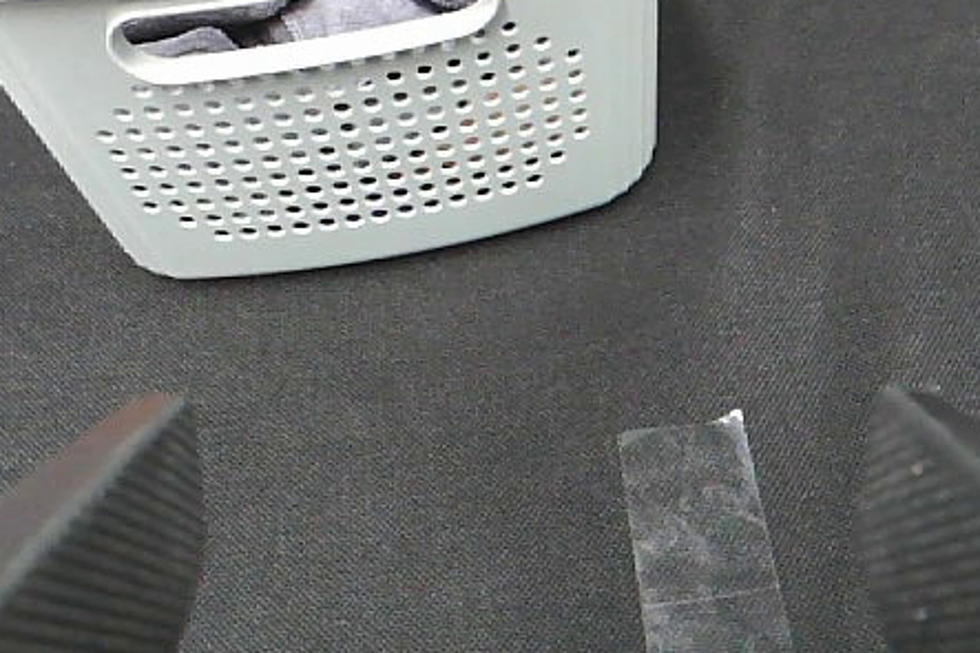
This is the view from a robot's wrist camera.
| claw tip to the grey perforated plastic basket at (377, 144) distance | 11 inches |
